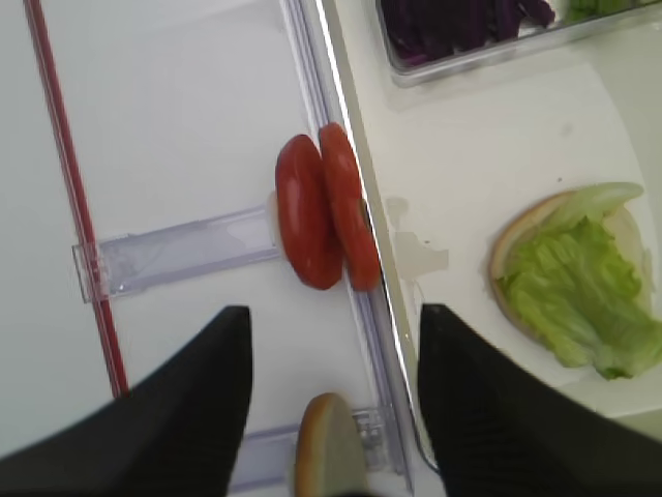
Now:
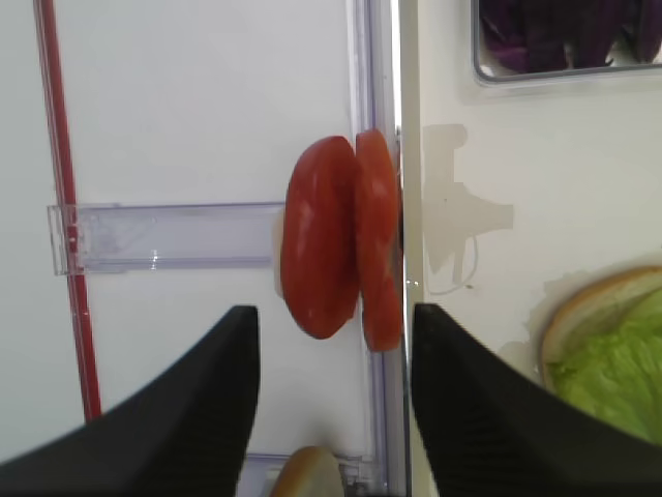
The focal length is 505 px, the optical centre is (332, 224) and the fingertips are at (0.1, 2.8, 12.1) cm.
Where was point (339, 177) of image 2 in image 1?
[311, 166]
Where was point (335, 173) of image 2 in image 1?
[308, 161]
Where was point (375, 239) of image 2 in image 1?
[347, 198]
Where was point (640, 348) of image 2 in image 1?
[554, 245]
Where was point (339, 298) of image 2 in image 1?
[328, 261]
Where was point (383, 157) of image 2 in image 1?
[342, 138]
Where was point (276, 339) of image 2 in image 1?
[281, 318]
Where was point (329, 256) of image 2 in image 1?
[314, 219]
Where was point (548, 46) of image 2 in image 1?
[440, 48]
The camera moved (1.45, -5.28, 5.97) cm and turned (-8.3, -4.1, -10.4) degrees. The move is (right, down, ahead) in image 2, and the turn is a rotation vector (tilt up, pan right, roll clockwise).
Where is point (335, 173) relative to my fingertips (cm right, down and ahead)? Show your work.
Same point in image 1: (308, 161)
Lens distortion: small
Corrected for the turn = (308, 161) rotated by (8.3, 4.1, 10.4) degrees = (363, 85)
Shift in y = 85 - 173 = -88 px
Pixels from centre = 85 - 224 = -139 px
Depth = (focal length × move down - pixels from centre × move ahead) / shift = (505 × (-5.28) - (-139) × 5.97) / (-88) = (-2666.4 - (-829.83)) / (-88) = -1836.57 / (-88) = 20.9 cm
Right of the camera = (x - centre x) × depth / focal length = (335 - 332) × 20.9 / 505 = 0.1 cm
Down from the camera = (y - centre y) × depth / focal length = (173 - 224) × 20.9 / 505 = -2.1 cm
Offset = (right, down, depth) - fingertips = (0.1, -2.1, 20.9) - (0.1, 2.8, 12.1) = (0.0, -4.9, 8.8) cm
If I closed now, would that point be between the fingertips? no
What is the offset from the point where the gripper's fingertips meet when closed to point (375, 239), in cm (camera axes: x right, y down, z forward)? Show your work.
Same point in image 1: (347, 198)
Lens distortion: small
Corrected for the turn = (347, 198) rotated by (8.3, 4.1, 10.4) degrees = (395, 130)
Shift in y = 130 - 239 = -109 px
Pixels from centre = 130 - 224 = -94 px
Depth = (focal length × move down - pixels from centre × move ahead) / shift = (505 × (-5.28) - (-94) × 5.97) / (-109) = (-2666.4 - (-561.18)) / (-109) = -2105.22 / (-109) = 19.3 cm
Right of the camera = (x - centre x) × depth / focal length = (375 - 332) × 19.3 / 505 = 1.6 cm
Down from the camera = (y - centre y) × depth / focal length = (239 - 224) × 19.3 / 505 = 0.6 cm
Offset = (right, down, depth) - fingertips = (1.6, 0.6, 19.3) - (0.1, 2.8, 12.1) = (1.5, -2.2, 7.2) cm
If I closed now, would that point be between the fingertips? no
